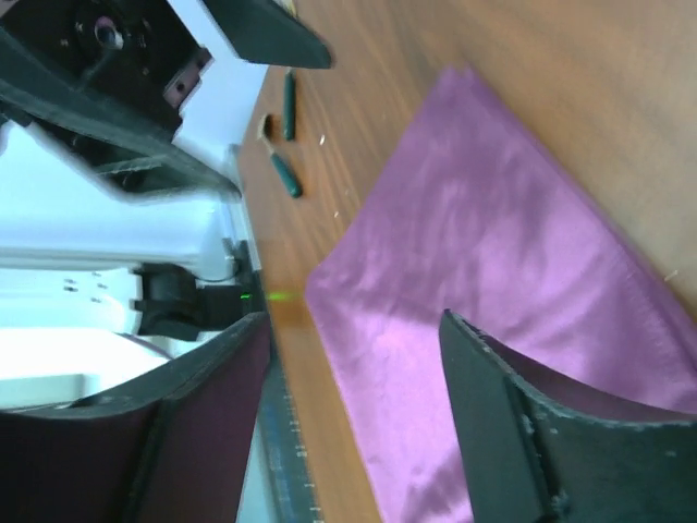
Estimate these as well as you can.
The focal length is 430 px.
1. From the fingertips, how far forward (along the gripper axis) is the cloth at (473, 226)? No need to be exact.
11 cm
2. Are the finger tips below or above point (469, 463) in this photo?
above
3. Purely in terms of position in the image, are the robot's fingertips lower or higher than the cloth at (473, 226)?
lower
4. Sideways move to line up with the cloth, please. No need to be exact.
7 cm right
